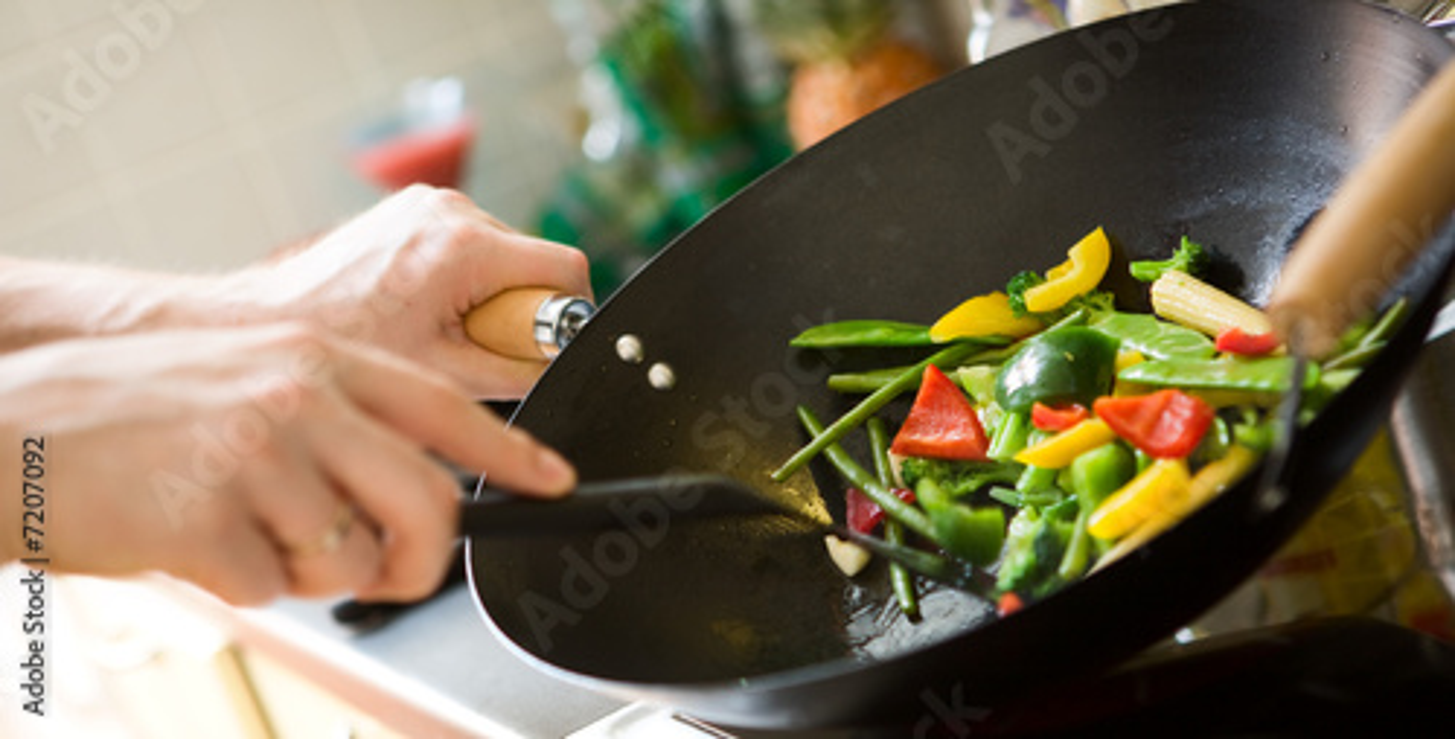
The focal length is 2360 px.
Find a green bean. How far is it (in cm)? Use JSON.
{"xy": [874, 405], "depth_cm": 89.2}
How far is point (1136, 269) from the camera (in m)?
0.875
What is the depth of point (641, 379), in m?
0.906
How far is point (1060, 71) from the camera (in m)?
0.902
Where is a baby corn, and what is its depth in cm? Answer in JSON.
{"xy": [1203, 306], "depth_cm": 83.0}
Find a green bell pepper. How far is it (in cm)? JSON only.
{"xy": [1057, 368], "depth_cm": 82.9}
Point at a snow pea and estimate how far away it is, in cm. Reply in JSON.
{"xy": [1220, 373], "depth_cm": 79.1}
